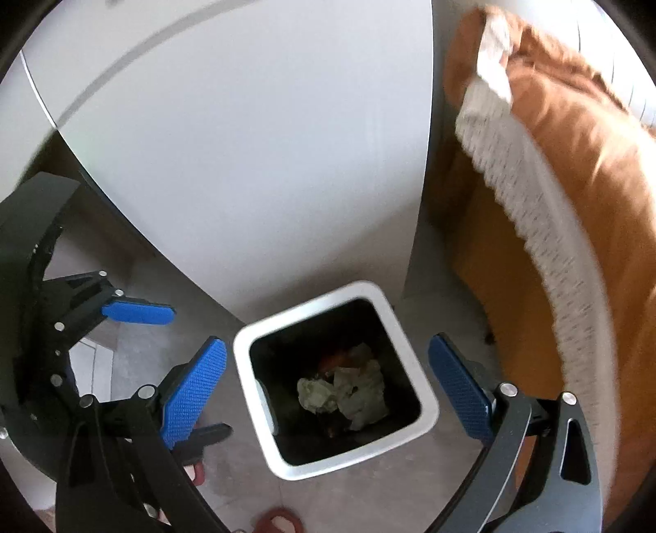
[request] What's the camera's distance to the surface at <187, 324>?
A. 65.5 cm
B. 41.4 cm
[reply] A. 65.5 cm
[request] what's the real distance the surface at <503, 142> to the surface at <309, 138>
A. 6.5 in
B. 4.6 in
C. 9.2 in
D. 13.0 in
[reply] C. 9.2 in
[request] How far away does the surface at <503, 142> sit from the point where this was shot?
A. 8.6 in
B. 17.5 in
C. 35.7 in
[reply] A. 8.6 in
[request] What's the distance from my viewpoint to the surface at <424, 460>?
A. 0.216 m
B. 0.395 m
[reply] B. 0.395 m
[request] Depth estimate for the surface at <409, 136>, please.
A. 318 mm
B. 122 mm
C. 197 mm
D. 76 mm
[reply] C. 197 mm
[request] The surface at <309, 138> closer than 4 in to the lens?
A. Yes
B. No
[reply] B. No
